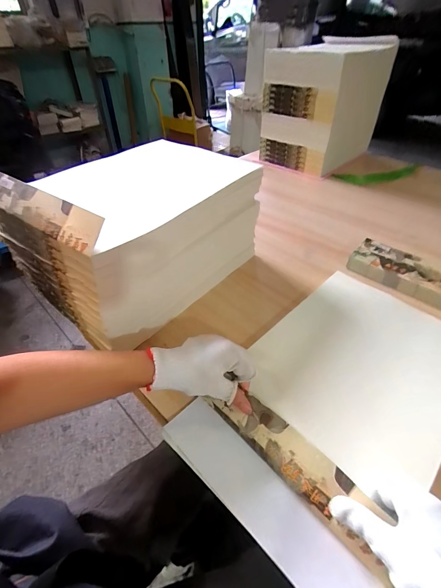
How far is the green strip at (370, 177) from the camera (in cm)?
94.6
